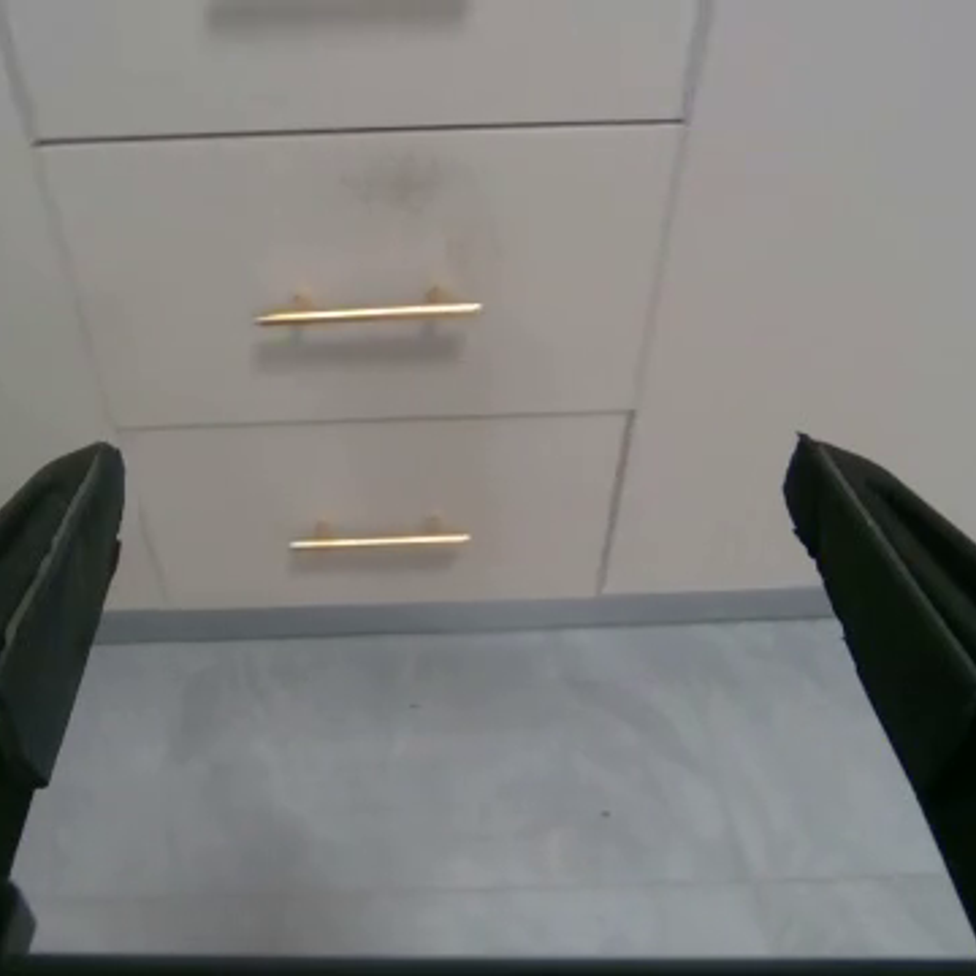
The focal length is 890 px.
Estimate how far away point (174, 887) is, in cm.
71.4
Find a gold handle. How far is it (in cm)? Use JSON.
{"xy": [437, 310], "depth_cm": 60.8}
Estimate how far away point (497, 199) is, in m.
0.572
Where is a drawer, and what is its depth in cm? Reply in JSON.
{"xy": [511, 218], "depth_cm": 58.3}
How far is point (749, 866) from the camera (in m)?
0.709
